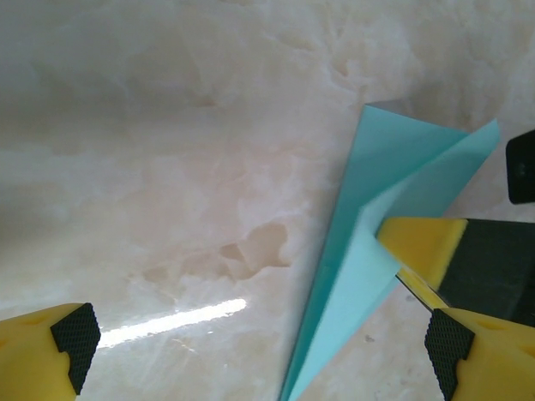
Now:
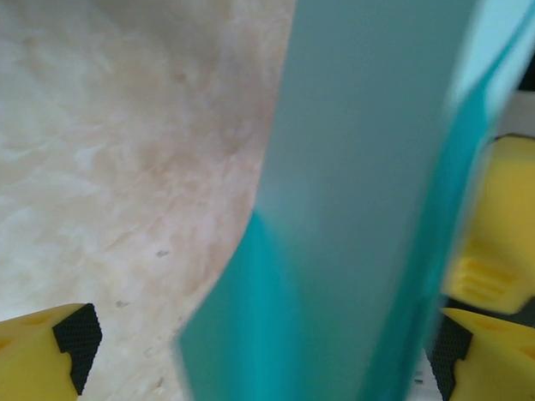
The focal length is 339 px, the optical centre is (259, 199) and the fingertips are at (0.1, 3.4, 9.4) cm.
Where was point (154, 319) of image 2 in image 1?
[389, 363]
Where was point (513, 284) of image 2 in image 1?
out of view
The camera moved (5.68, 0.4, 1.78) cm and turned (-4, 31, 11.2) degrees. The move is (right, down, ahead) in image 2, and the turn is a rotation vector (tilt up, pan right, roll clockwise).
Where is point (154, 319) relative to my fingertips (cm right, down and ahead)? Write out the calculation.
In image 1: (389, 363)
Lens distortion: small
Without the rotation = (389, 363) rotated by (4, -31, -11.2) degrees = (224, 316)
Shift in x = 224 - 154 = 70 px
Pixels from centre = 224 - 259 = -35 px
Depth = (focal length · move right - pixels from centre · move ahead) / shift = (339 · 5.68 - (-35) · 1.78) / 70 = (1925.52 - (-62.3)) / 70 = 1987.82 / 70 = 28.4 cm
Right of the camera = (x - centre x) · depth / focal length = (154 - 259) · 28.4 / 339 = -8.8 cm
Down from the camera = (y - centre y) · depth / focal length = (319 - 199) · 28.4 / 339 = 10.1 cm
From the fingertips = (right, down, depth) - fingertips = (-8.8, 10.1, 28.4) - (0.1, 3.4, 9.4) = (-8.9, 6.7, 19.0) cm
Between the fingers? no
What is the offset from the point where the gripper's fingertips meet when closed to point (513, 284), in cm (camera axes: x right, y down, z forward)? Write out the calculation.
In image 1: out of view, so can't triangulate
Depth ≈ 8.0 cm
Right of the camera = (x - centre x) · depth / focal length = (513 - 259) · 8.0 / 339 = 6.0 cm
Down from the camera = (y - centre y) · depth / focal length = (284 - 199) · 8.0 / 339 = 2.0 cm
From the fingertips = (right, down, depth) - fingertips = (6.0, 2.0, 8.0) - (0.1, 3.4, 9.4) = (5.9, -1.4, -1.4) cm
Between the fingers? no
